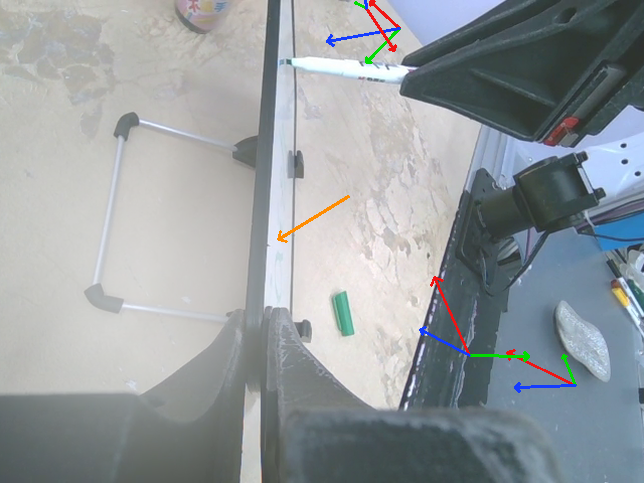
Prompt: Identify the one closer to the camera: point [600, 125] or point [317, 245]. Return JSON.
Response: {"answer": "point [600, 125]"}

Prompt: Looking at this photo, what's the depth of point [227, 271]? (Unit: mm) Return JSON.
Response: {"answer_mm": 348}

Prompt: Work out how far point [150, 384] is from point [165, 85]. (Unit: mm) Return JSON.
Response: {"answer_mm": 250}

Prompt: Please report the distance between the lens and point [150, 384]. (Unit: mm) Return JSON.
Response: {"answer_mm": 279}

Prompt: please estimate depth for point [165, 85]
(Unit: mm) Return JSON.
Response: {"answer_mm": 368}

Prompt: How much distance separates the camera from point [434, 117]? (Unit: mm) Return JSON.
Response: {"answer_mm": 677}

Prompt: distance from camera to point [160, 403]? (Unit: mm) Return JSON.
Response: {"answer_mm": 70}

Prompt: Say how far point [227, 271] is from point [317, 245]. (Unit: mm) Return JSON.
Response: {"answer_mm": 107}

